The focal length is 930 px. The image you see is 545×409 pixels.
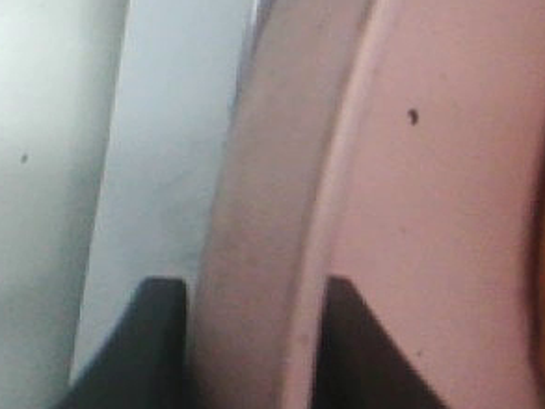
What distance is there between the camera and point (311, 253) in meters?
0.087

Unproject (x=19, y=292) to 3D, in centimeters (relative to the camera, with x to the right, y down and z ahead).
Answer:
(-4.3, 1.5, 15.9)

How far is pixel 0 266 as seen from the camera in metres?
0.156

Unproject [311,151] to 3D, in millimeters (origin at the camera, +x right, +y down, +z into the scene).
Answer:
(4, -5, 89)

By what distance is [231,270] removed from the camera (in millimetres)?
98

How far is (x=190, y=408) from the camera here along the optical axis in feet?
0.337

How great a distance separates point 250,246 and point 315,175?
1.2 centimetres

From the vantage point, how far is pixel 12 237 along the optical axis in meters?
0.156

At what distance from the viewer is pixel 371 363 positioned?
0.320 ft

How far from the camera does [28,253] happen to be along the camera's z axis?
0.521ft

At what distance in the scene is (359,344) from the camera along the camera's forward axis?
101mm

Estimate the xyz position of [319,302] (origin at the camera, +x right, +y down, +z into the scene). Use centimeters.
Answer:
(0.4, 0.9, 8.9)

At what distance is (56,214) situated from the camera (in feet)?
0.529
